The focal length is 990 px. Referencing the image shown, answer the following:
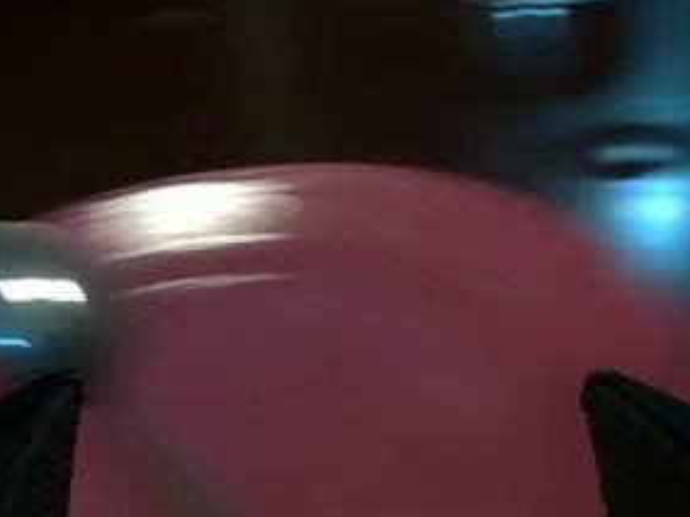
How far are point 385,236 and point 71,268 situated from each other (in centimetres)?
8.0

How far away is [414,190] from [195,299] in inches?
2.49

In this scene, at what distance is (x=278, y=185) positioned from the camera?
0.859 ft

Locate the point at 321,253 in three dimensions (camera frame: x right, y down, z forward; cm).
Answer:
(-0.7, -0.1, 25.7)

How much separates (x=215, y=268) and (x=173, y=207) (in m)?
0.021

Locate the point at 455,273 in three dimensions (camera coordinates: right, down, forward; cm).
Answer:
(2.6, 0.4, 24.4)

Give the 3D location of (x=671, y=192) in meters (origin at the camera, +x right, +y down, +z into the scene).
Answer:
(0.090, -0.018, 0.288)

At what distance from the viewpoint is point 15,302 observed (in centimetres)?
21.6

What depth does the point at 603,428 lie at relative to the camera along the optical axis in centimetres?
10.6

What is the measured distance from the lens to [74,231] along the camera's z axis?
9.97 inches

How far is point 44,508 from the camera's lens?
0.089 meters

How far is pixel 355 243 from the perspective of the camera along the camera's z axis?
256 millimetres

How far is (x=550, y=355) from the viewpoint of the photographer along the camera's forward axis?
0.720ft

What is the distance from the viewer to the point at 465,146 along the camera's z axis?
32.4cm

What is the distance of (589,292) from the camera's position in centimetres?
22.7
